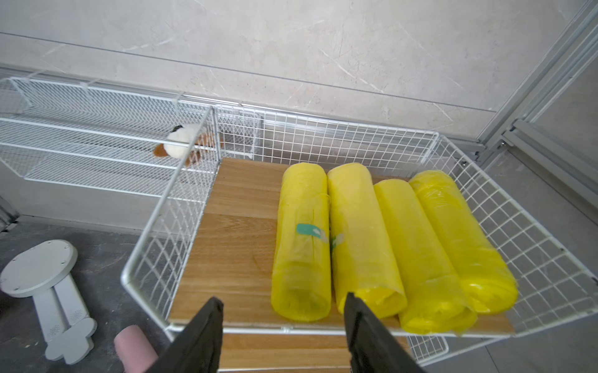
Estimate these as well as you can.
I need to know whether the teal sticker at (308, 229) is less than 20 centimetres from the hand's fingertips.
Yes
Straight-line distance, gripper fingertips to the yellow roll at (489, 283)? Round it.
7 inches
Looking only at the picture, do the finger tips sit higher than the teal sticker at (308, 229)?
No
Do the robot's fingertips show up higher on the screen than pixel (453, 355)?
Yes
